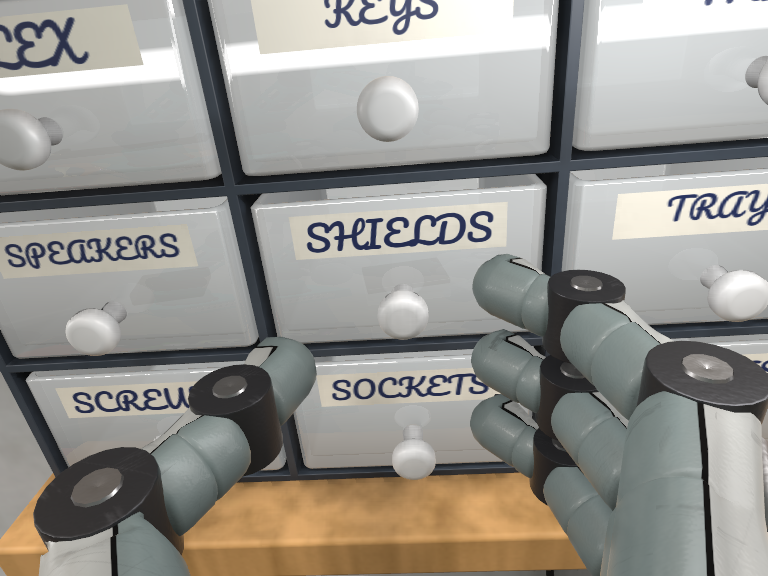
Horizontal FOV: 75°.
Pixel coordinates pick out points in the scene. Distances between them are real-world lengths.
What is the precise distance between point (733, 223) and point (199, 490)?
0.146 metres

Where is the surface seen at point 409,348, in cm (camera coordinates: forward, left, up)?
(15.7, -0.8, -1.9)

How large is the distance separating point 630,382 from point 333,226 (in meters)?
0.089

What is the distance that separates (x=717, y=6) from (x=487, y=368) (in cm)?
9.7

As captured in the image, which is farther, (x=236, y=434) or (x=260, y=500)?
(x=260, y=500)

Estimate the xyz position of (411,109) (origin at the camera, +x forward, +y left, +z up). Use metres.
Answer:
(0.111, -0.006, 0.039)

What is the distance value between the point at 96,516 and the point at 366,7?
0.372 ft

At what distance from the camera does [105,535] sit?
7.2 cm

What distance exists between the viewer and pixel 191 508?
0.085m

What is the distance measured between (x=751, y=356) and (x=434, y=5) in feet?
0.457

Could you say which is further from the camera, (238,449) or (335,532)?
(335,532)

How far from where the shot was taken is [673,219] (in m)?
0.136

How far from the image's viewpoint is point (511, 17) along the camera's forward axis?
0.116m

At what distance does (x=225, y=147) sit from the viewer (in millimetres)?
131

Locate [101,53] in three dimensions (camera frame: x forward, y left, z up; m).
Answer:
(0.122, 0.069, 0.057)

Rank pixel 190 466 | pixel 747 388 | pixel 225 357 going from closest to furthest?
pixel 747 388 < pixel 190 466 < pixel 225 357

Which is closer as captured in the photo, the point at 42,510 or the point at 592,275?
the point at 42,510

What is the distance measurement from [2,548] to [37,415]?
0.044 m

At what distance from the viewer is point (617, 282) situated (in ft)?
0.304

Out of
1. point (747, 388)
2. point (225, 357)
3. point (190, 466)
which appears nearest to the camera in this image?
point (747, 388)

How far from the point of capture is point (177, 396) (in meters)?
0.169

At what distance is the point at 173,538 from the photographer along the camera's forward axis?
8.4 cm

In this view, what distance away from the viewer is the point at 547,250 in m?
0.147
